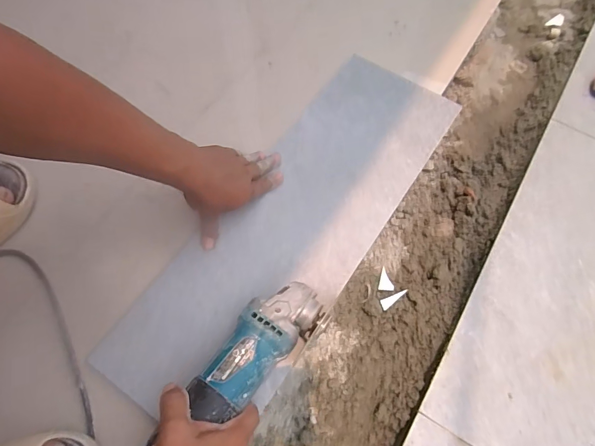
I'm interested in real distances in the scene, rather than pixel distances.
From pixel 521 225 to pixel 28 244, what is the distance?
72.8cm

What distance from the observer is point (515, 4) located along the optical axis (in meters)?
0.98

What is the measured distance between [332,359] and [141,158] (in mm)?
426

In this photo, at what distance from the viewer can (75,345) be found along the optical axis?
1.499 ft

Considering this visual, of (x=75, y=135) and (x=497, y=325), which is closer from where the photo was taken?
(x=75, y=135)

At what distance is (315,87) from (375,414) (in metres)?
0.50

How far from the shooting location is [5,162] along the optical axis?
20.95 inches

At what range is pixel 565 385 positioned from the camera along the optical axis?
1.817 ft

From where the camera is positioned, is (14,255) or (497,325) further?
(497,325)

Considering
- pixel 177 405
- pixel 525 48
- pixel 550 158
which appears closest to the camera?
pixel 177 405

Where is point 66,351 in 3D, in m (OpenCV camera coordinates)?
(-0.265, 0.148, 0.458)

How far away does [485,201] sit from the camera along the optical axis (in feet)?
2.32

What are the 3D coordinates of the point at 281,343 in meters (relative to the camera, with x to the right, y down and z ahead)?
(-0.016, 0.124, 0.410)

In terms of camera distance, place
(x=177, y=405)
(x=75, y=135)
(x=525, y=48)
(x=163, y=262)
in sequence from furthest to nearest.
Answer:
(x=525, y=48)
(x=163, y=262)
(x=177, y=405)
(x=75, y=135)

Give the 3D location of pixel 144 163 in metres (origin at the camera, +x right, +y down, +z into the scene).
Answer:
(-0.136, -0.053, 0.354)

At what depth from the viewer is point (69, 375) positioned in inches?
17.72

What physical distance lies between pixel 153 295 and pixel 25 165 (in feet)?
0.87

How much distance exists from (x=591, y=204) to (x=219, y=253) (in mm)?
612

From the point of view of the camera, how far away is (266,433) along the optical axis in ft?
1.83

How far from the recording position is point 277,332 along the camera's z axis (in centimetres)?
41.1

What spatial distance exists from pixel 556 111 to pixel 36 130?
852mm

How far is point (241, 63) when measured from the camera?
26.70 inches

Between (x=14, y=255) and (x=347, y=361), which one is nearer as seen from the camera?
(x=14, y=255)
